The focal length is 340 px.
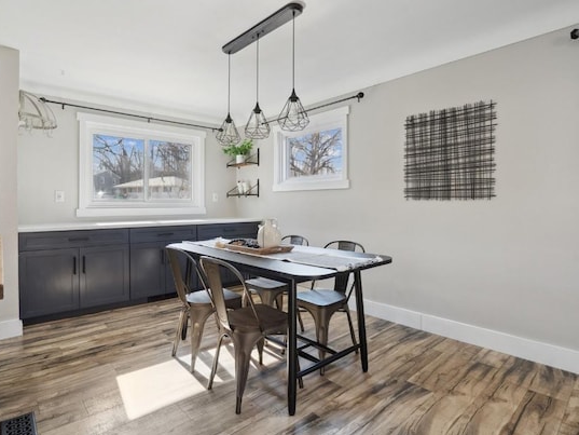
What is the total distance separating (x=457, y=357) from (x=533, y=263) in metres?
0.88

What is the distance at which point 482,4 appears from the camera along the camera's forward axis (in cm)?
222

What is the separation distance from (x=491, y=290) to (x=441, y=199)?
2.74ft

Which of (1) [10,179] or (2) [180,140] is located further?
(2) [180,140]

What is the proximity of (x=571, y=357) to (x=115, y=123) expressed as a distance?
4906 mm

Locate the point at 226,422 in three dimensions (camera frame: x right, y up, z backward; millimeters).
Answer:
(-324, -1068, -1789)

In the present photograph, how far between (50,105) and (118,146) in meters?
0.77

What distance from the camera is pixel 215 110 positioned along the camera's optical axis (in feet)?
15.5

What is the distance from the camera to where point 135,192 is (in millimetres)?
4458

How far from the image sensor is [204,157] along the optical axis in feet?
16.3

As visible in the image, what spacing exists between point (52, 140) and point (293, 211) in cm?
275

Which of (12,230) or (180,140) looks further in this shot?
(180,140)

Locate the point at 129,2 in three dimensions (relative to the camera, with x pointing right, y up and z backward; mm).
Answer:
(-1025, 1382, -2274)

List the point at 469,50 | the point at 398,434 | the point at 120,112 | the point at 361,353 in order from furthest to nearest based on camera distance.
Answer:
the point at 120,112, the point at 469,50, the point at 361,353, the point at 398,434

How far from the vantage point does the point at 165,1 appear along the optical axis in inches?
89.1

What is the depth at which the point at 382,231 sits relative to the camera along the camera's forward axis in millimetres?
3370

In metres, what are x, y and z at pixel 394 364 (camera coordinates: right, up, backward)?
(0.75, -1.05, -2.41)

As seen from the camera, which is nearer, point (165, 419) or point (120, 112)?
point (165, 419)

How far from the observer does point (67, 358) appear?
254 cm

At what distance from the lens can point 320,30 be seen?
8.53ft

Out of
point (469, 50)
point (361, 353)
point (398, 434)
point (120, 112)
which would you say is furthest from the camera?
point (120, 112)

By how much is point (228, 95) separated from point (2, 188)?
92.0 inches

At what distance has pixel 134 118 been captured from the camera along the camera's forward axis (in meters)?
4.34
